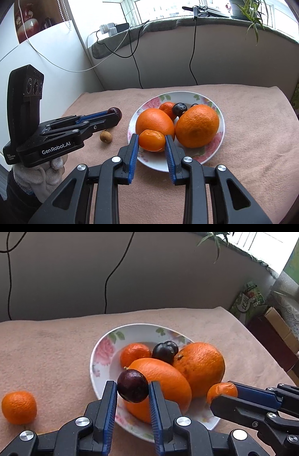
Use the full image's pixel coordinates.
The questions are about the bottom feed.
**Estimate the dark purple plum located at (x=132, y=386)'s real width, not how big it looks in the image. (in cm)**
2.1

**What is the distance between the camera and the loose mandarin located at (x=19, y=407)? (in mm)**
139

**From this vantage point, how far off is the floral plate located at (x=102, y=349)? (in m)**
0.226

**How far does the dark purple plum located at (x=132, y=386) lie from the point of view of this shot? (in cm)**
11.5

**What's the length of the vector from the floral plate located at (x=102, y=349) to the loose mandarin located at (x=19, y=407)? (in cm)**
12.1

